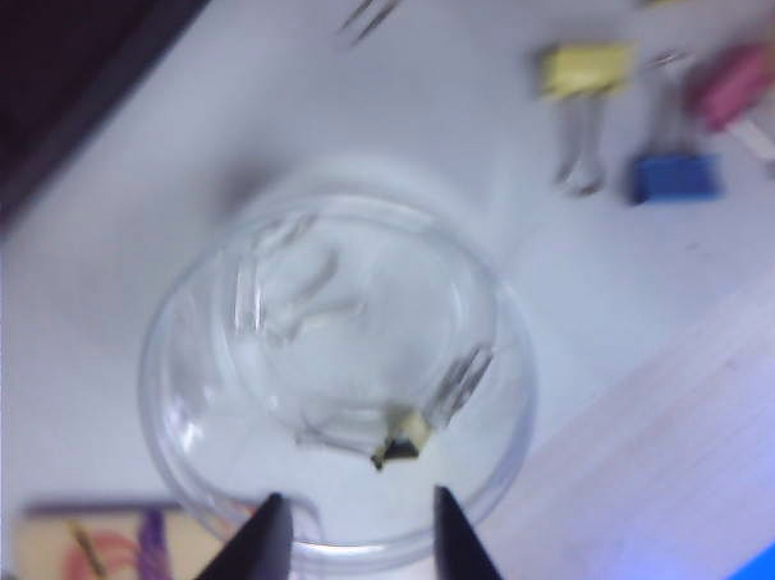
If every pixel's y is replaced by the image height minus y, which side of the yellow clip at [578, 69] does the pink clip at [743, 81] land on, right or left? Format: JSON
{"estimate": "right"}

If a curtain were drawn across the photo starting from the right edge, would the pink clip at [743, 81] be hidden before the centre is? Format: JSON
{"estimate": "yes"}

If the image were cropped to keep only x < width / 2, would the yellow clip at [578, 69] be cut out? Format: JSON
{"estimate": "yes"}

